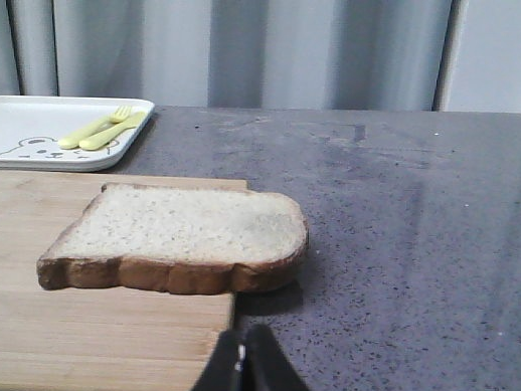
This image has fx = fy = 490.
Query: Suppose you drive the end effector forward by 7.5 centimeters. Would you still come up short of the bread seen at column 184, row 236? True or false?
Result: true
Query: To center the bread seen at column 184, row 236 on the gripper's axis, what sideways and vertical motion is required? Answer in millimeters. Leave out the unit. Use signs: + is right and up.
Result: (-36, -31)
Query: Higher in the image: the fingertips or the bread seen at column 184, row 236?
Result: the bread seen at column 184, row 236
